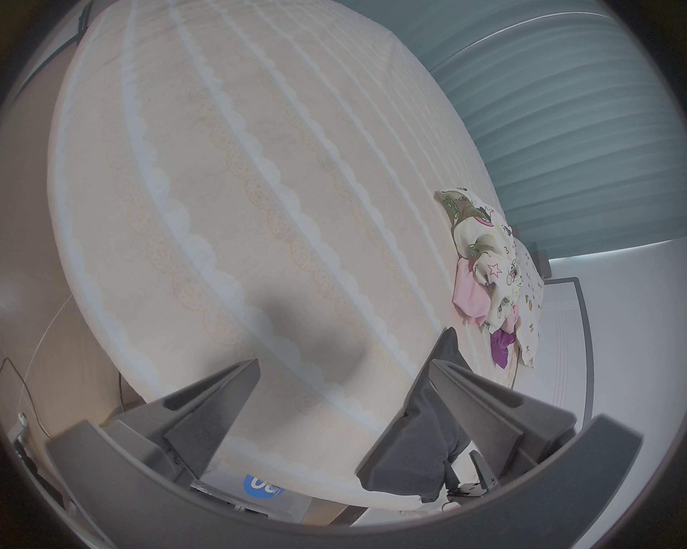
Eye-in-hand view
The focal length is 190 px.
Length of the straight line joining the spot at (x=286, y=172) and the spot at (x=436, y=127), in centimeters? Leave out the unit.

49.9

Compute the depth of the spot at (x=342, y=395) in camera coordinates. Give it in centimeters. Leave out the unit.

14.4

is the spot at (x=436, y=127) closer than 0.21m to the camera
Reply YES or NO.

NO

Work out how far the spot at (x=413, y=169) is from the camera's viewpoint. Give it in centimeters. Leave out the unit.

25.8

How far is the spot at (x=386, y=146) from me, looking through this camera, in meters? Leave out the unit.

0.227

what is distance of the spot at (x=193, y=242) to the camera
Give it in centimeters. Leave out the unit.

9.6

